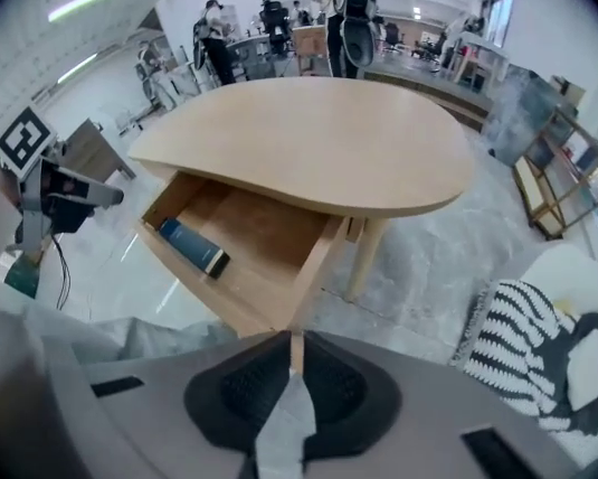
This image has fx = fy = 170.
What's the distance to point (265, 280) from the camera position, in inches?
approximately 8.8 in
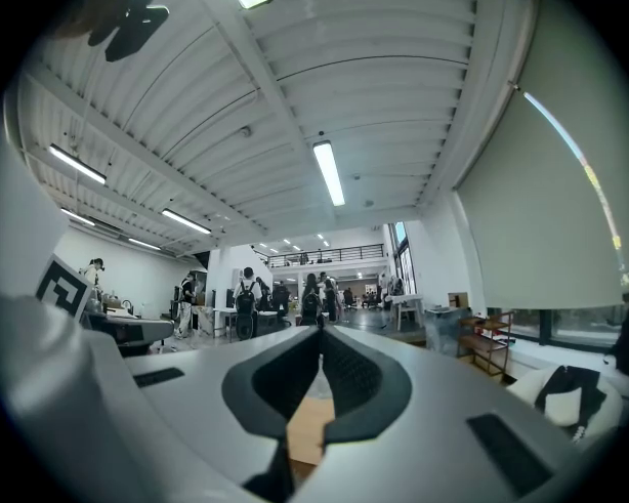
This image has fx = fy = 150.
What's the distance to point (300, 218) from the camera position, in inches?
approximately 135.5 in
